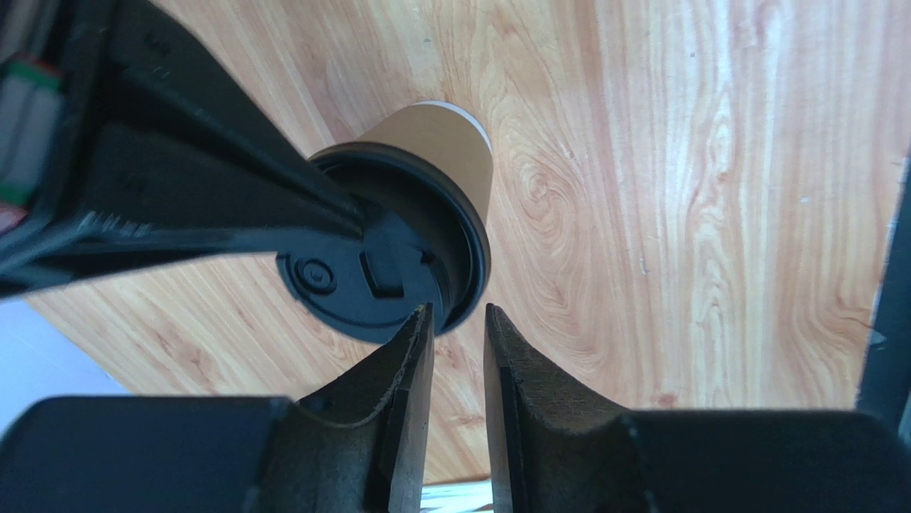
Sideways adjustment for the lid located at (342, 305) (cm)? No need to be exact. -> left: 5
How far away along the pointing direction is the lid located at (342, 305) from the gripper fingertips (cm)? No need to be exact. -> 2
